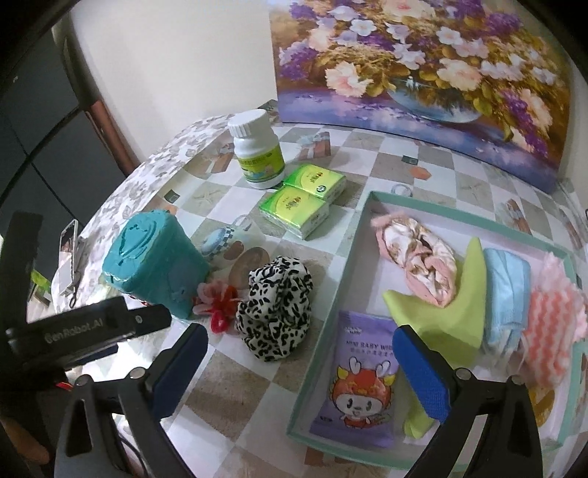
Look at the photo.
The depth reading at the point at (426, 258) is 16.8 cm.
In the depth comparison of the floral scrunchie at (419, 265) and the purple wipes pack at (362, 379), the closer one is the purple wipes pack.
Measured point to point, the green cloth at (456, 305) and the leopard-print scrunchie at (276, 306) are 13.5 cm apart.
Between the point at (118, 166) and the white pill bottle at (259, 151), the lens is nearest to the white pill bottle at (259, 151).
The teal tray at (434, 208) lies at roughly 20.0 cm from the camera.
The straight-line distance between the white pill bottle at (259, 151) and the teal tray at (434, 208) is 20.9 cm.
